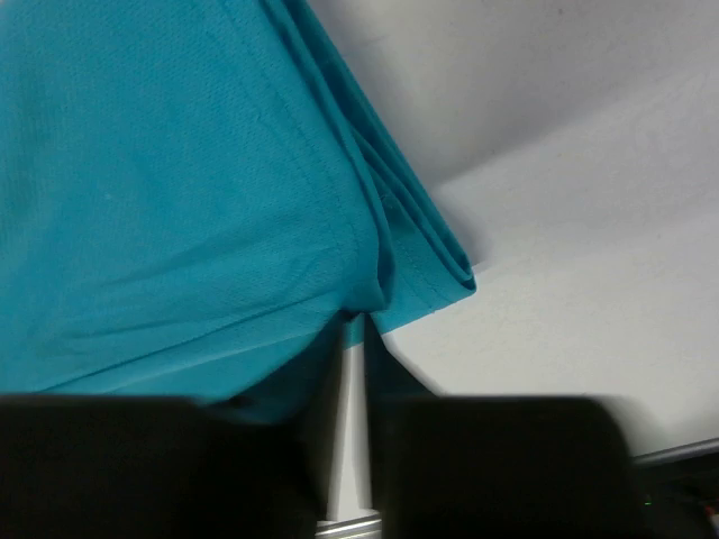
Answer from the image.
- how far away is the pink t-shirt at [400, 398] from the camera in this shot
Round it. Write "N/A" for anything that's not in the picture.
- N/A
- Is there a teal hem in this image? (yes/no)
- yes
